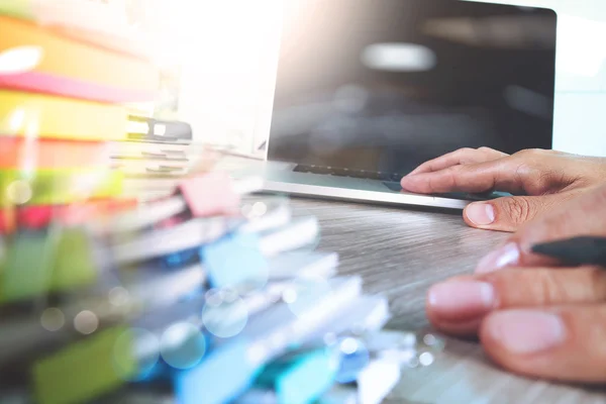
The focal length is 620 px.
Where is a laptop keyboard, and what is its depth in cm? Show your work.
Position in the image: (391, 181)
Opposite edges: (296, 167), (508, 195)
Apparent size = sqrt((508 - 296)^2 + (195 - 167)^2) = 214 px
True size ≈ 19.0 cm
Distance = focal length * true size / apparent size = 620 * 19.0 / 214 = 55.0 cm
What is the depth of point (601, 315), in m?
0.186
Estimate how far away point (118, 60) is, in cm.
19.8
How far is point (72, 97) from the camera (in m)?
0.185
